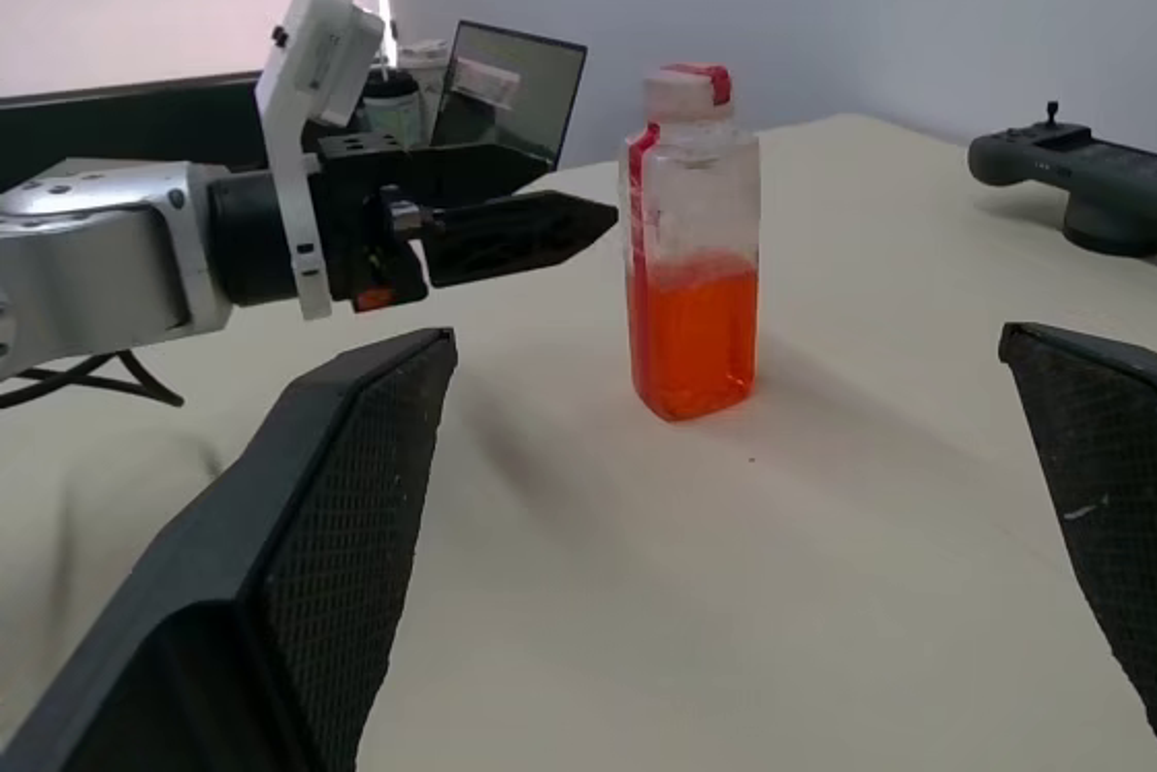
Wider than 5 centimeters? I mean the cap at (685, 91). (Y/N)
Answer: N
How much jaw opening does the bottle at (689, 174) require in centimeters?
Answer: 6.2 centimeters
How far does the bottle at (689, 174) extend at its longest in centimeters?
Answer: 16.2 centimeters
